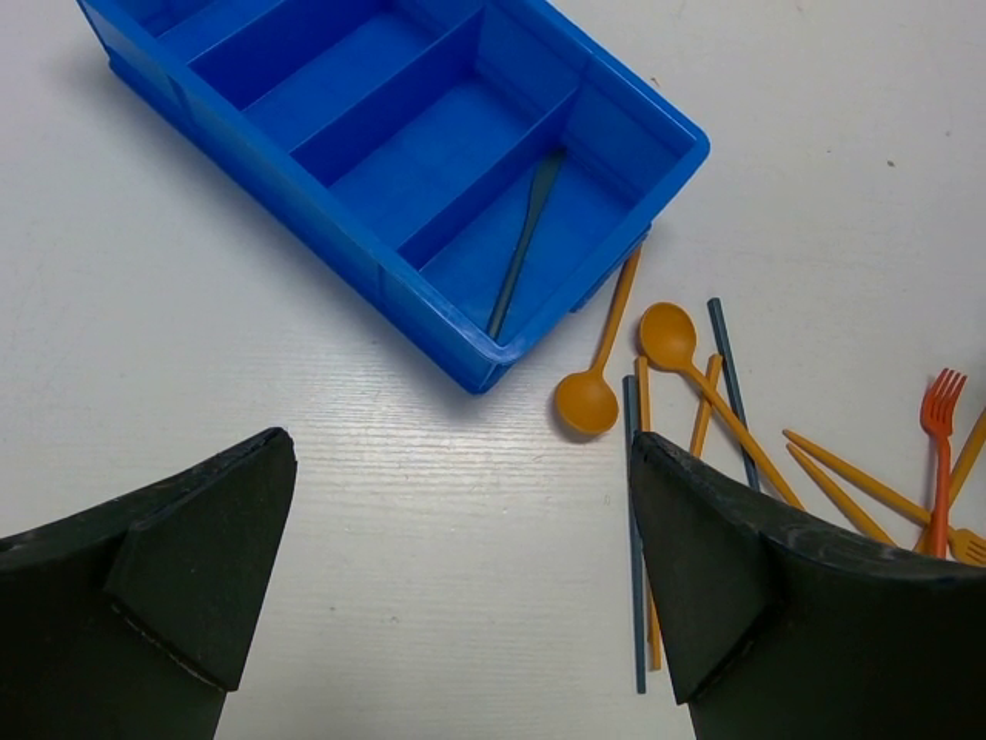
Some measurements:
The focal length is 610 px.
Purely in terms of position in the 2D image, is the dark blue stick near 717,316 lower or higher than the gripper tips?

Higher.

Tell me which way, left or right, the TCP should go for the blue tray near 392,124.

Left.

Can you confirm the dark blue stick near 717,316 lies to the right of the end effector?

Yes.

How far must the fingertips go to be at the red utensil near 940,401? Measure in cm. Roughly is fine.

About 43cm.

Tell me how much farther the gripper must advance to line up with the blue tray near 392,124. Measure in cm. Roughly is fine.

About 30cm.

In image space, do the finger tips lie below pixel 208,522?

No.

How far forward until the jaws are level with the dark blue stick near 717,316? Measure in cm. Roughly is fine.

About 21cm.

